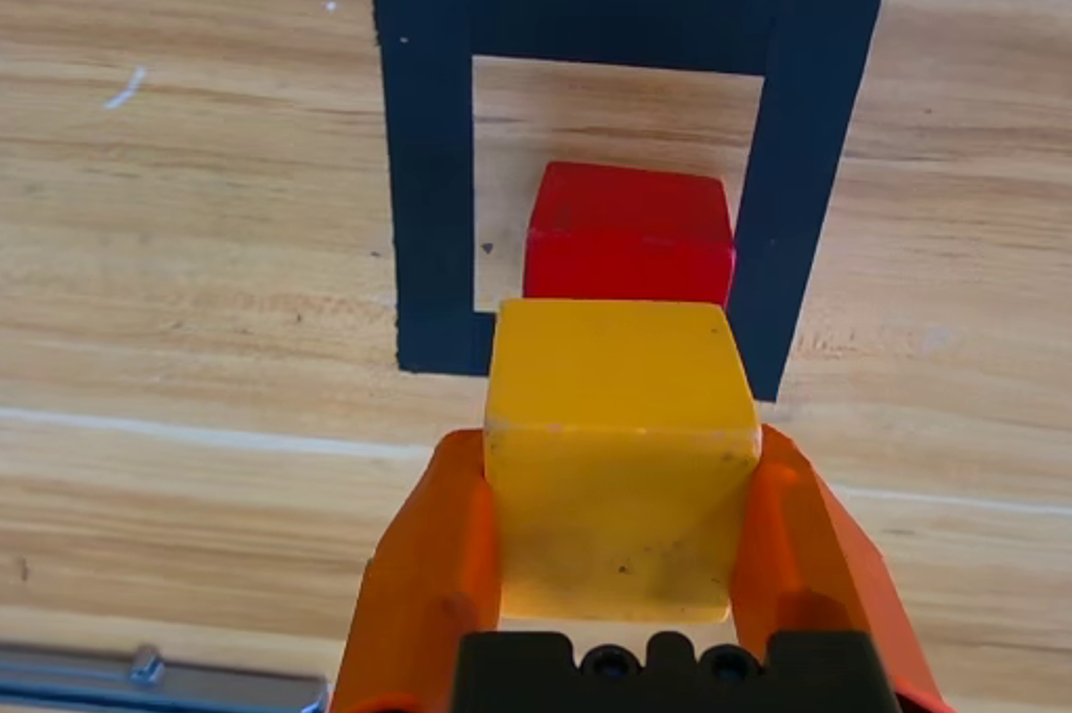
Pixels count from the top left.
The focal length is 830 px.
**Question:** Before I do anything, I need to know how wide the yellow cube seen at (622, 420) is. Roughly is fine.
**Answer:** 41 millimetres

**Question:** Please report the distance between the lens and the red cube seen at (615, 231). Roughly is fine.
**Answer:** 155 millimetres

